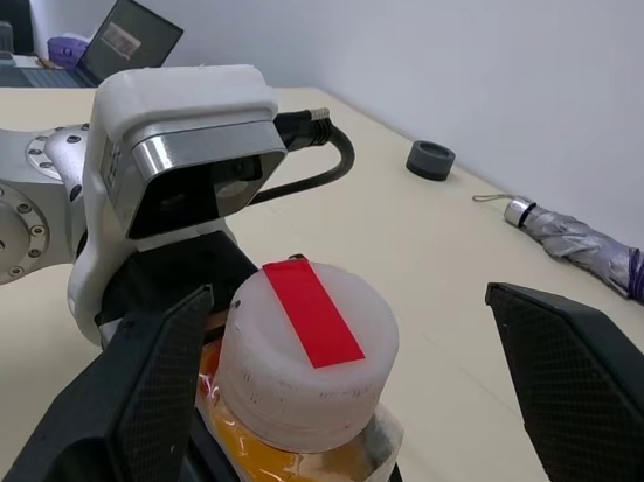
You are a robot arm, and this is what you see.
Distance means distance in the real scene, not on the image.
> Kindly provide the distance between the spot at pixel (156,405) and the spot at pixel (44,70). Reply in plain English.
Straight-line distance, the spot at pixel (156,405) to the spot at pixel (44,70): 1.120 m.
> How much distance separates the camera from the spot at pixel (352,465)? Answer in a sentence.
The estimated depth of the spot at pixel (352,465) from the camera is 0.103 m.
> From where the camera sits, does the spot at pixel (44,70) lie nearer than the spot at pixel (631,353)? (Y/N)
N
> Depth to the spot at pixel (35,58), please. Answer in a sentence.
Along the camera's viewing axis, the spot at pixel (35,58) is 1.015 m out.
> how far away is the spot at pixel (156,405) from the camera in this shot
Answer in a sentence.
The distance between the lens and the spot at pixel (156,405) is 0.068 m.
> Looking at this photo, what's the depth of the spot at pixel (630,382)? Answer in a sentence.
From the lens, the spot at pixel (630,382) is about 0.065 m away.
> Check: the spot at pixel (46,193) nearer than 0.1 m to camera? (Y/N)
N
> Checking: how far is the spot at pixel (352,465) from the spot at pixel (35,58)? Answer in a sentence.
The 3D distance between the spot at pixel (352,465) and the spot at pixel (35,58) comes to 1.212 m.
